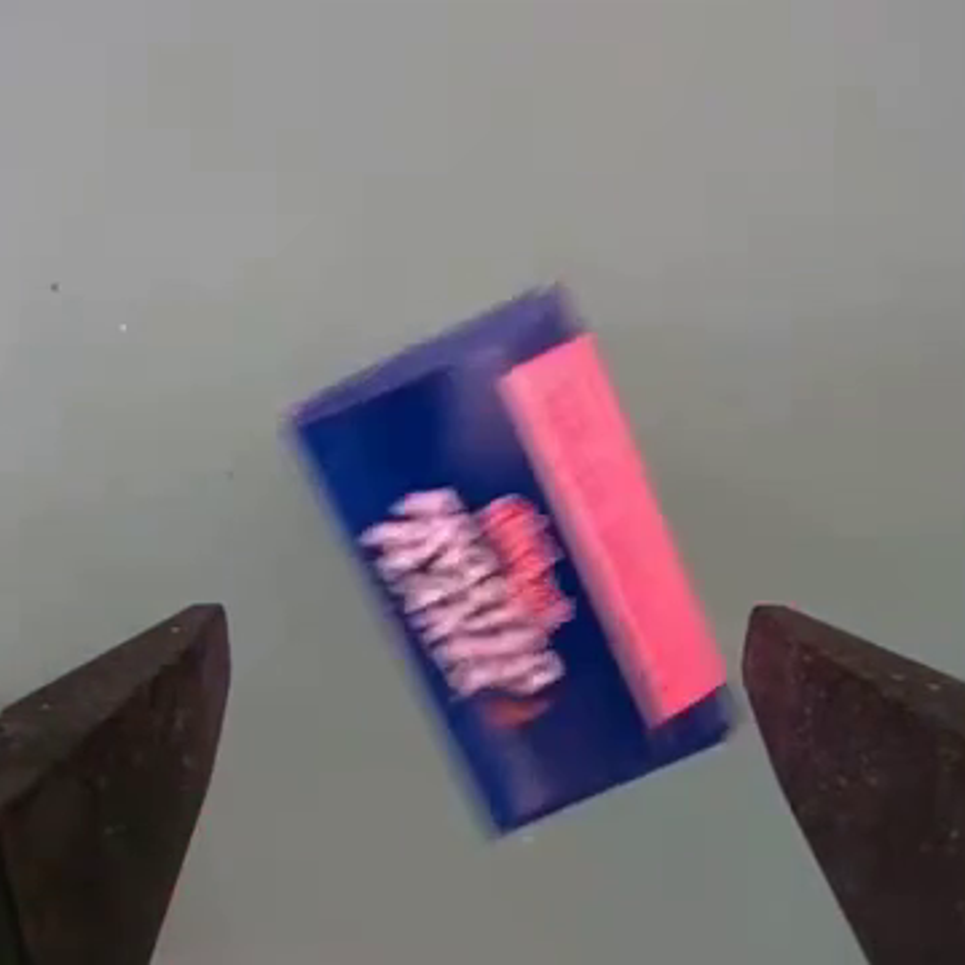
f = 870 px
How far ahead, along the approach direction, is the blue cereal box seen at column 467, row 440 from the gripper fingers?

about 0.017 m

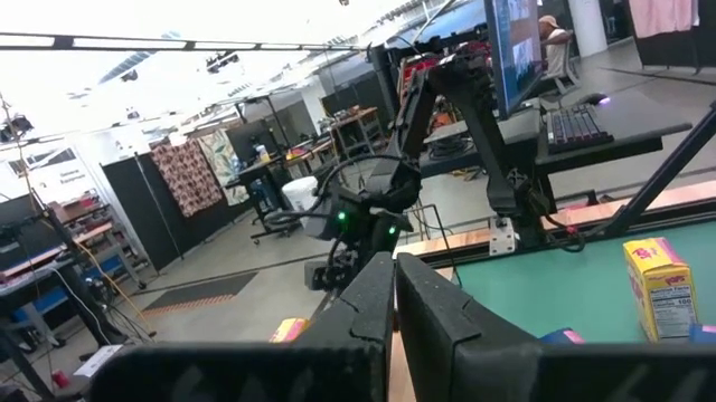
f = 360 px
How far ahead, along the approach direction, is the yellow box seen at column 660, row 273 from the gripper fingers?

about 0.239 m

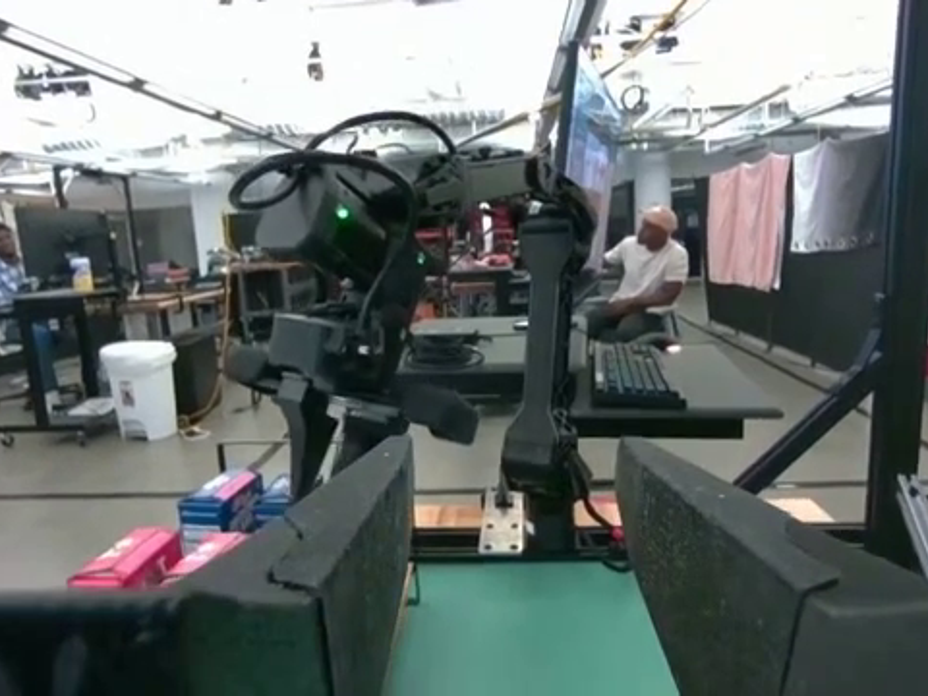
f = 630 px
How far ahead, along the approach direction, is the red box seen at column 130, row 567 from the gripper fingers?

about 0.250 m

